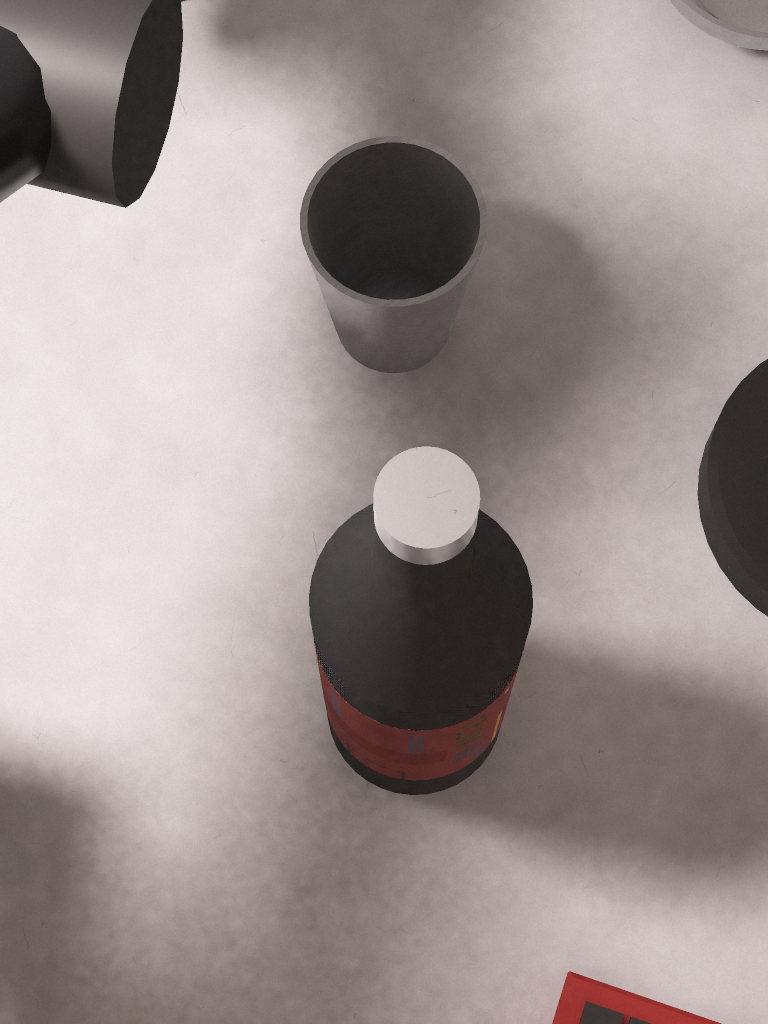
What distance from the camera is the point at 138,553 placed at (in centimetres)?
83.3

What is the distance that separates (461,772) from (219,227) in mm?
285

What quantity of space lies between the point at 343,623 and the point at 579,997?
24.0cm

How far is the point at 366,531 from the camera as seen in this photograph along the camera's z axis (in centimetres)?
60.4

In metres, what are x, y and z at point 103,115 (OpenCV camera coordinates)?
(-0.082, -0.116, 0.546)

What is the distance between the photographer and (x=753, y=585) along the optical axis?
0.801 m

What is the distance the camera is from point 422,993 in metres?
0.776

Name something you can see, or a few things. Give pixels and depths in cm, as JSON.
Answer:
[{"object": "bottle", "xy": [419, 626], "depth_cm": 58.7}]

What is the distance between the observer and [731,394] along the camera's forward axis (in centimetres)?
82.0

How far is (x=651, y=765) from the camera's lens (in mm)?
804

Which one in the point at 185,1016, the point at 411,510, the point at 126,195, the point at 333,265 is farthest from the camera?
the point at 333,265

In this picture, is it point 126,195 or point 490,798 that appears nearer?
point 126,195

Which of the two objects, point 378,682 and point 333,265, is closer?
point 378,682

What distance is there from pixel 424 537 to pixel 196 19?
1.558 feet

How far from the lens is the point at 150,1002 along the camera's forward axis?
2.544 ft

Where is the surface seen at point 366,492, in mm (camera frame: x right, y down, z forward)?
(-8, -9, 841)

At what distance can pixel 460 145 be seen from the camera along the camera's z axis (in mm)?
892

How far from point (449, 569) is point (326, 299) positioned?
27.5 cm
